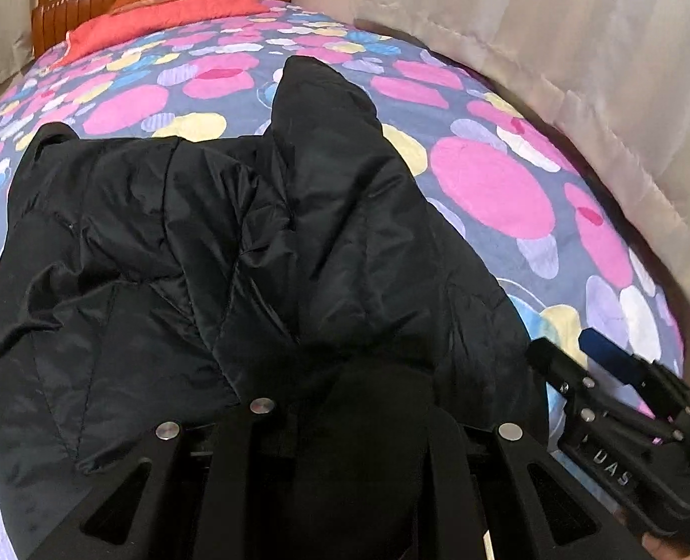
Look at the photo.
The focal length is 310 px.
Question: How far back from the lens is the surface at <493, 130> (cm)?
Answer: The camera is 40.1 centimeters from the surface at <493, 130>.

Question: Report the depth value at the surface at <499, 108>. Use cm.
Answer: Roughly 47.4 centimeters from the viewpoint.

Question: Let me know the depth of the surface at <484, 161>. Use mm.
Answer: About 337 millimeters.

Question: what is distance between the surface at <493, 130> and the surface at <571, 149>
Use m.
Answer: I get 0.166 meters.

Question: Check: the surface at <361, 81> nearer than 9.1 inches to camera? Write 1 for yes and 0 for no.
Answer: 0

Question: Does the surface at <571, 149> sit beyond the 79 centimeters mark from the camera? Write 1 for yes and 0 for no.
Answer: 0

